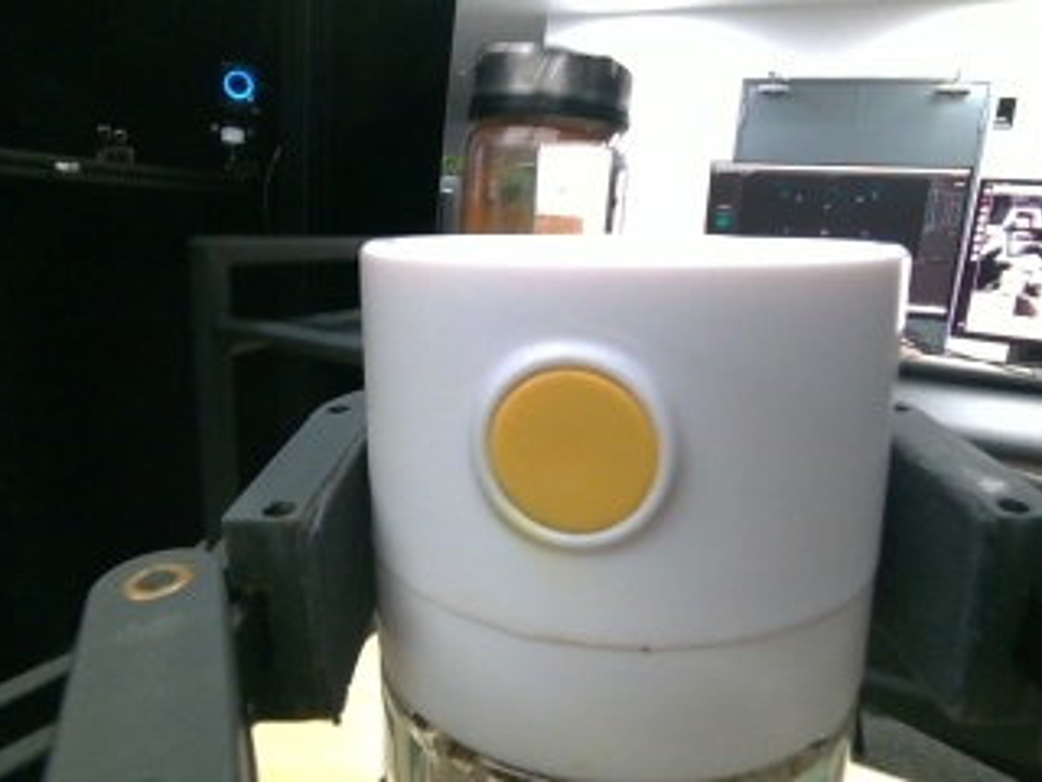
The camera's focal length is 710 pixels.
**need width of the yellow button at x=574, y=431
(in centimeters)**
1.4 cm

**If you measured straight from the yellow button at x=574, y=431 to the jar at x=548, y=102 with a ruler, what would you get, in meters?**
0.197 m

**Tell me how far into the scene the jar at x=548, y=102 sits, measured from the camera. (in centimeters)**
23.0 cm

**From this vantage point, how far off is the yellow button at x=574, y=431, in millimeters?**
59 mm

